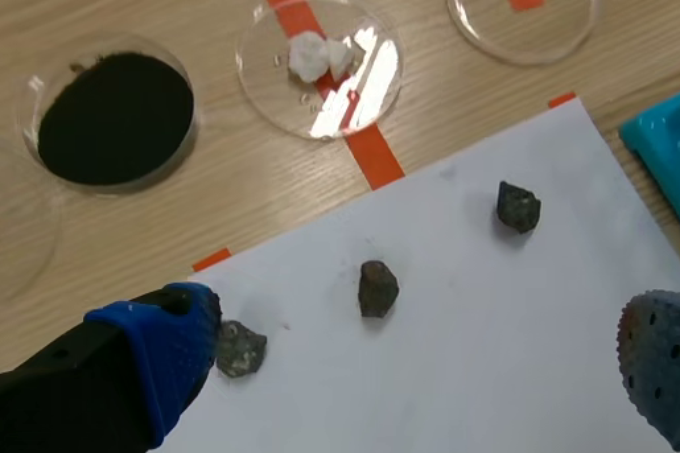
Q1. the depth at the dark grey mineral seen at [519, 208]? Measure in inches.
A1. Maybe 10.3 in.

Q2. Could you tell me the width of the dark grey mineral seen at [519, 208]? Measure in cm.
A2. I'd say 2.4 cm.

